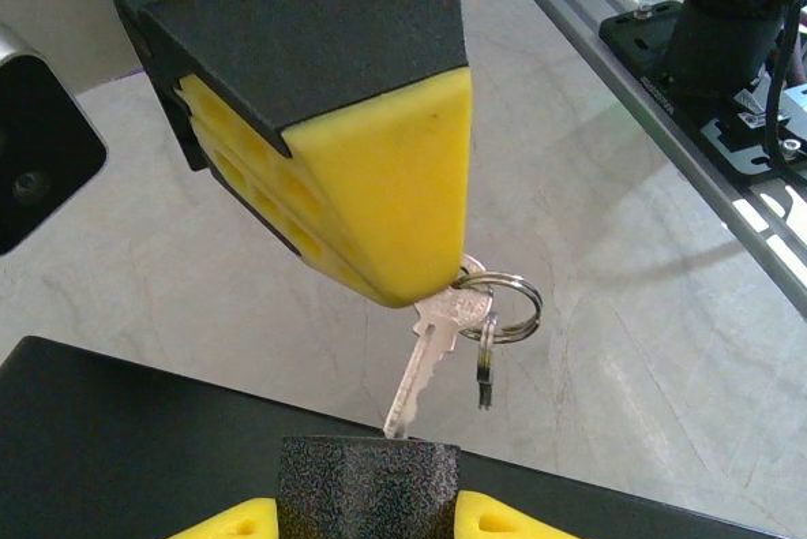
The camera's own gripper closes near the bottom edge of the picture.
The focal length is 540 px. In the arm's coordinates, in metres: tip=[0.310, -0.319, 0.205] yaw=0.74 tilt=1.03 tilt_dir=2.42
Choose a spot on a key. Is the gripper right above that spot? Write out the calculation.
Key: pixel (415, 375)
Where the gripper would land: (367, 532)
Offset right in the image ≈ 0.010 m
Offset up in the image ≈ 0.027 m
Image right, in the arm's axes = (cos(yaw), sin(yaw)) = (cos(0.74), sin(0.74)) = (0.738, 0.674)
Image up, in the arm's axes = (-sin(yaw), cos(yaw)) = (-0.674, 0.738)
Move = offset right × image right + offset up × image up = 0.010 × (0.738, 0.674) + 0.027 × (-0.674, 0.738) = (-0.011, 0.027) m
Goal = tip + move = (0.310, -0.319) + (-0.011, 0.027) = (0.299, -0.292) m
Distance to move = √((-0.011)² + 0.027²) = 0.029 m
Lined up (within 0.02 m)? 0.029 ≥ 0.02, so no
